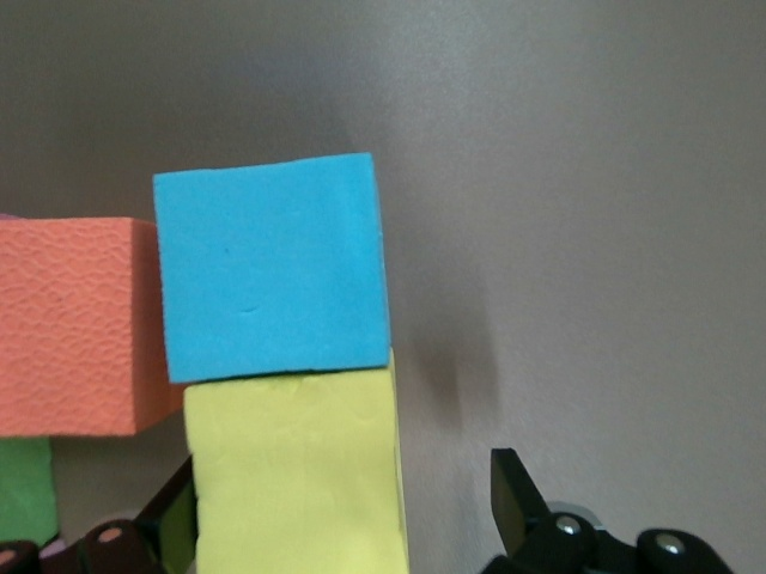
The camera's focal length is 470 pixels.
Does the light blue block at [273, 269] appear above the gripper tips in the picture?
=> yes
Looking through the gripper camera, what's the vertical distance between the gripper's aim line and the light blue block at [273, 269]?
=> up 69 mm
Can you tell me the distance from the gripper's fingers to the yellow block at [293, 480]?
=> around 42 mm
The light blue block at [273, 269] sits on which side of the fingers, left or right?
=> left
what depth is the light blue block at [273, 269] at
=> around 126 mm
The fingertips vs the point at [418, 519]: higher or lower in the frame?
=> higher
